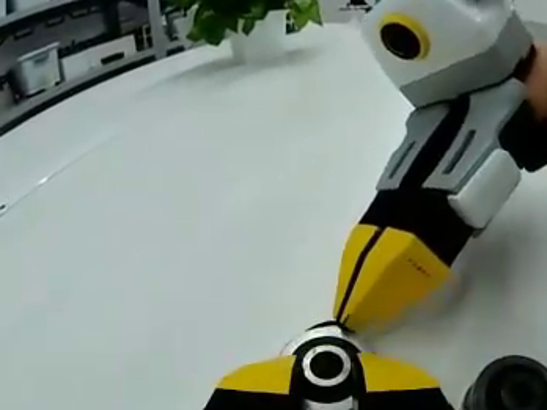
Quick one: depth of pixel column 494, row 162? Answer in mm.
roughly 108 mm
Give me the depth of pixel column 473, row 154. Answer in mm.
roughly 115 mm
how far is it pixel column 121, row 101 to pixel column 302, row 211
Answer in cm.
roughly 57.9 cm
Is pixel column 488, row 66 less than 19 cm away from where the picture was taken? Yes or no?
yes
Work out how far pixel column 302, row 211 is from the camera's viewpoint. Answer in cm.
roughly 24.0 cm
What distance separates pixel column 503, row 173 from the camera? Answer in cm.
roughly 10.8 cm
